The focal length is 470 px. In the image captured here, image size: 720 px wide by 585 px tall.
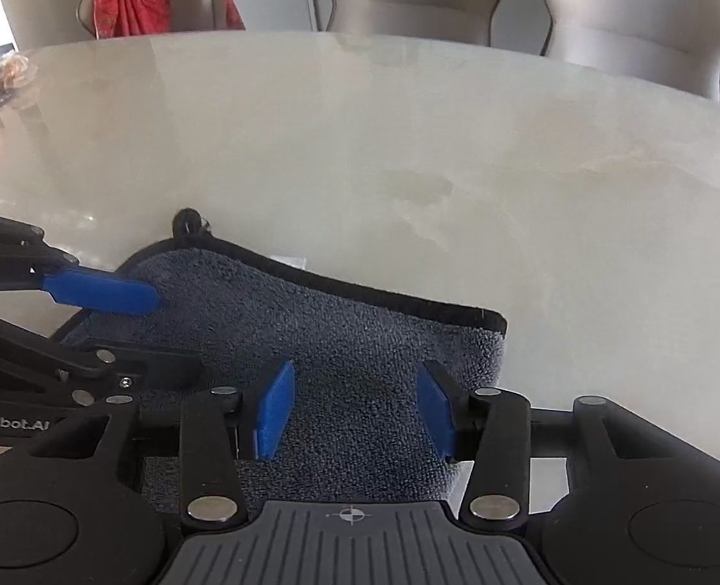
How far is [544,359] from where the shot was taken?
0.205 meters

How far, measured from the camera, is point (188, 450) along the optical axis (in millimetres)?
74

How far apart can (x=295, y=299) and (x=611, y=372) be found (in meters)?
0.149

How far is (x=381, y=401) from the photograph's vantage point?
17.7 cm

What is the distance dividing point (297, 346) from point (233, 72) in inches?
14.56

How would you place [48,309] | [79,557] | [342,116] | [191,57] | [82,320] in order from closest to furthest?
[79,557] → [82,320] → [48,309] → [342,116] → [191,57]

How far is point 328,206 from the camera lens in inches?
11.31

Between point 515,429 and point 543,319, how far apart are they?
150 millimetres

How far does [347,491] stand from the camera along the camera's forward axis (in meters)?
0.155

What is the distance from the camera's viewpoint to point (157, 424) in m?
0.086

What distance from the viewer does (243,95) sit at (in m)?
0.406

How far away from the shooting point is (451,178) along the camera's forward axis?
0.295 m

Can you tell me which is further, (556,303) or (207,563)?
(556,303)

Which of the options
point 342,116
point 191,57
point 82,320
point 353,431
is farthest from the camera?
point 191,57

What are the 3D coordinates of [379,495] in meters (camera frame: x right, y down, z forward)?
(0.007, 0.070, 0.153)

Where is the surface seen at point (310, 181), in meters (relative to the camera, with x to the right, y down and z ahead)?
(-0.033, -0.073, 0.307)

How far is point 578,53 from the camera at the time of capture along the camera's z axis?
80.5 cm

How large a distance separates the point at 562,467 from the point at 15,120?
678 millimetres

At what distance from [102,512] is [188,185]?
29.8 centimetres

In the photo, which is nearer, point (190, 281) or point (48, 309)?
point (190, 281)

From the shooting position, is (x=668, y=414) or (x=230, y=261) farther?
(x=230, y=261)

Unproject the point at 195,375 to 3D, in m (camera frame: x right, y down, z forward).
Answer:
(-0.068, 0.035, 0.188)

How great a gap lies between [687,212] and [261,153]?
0.990 feet
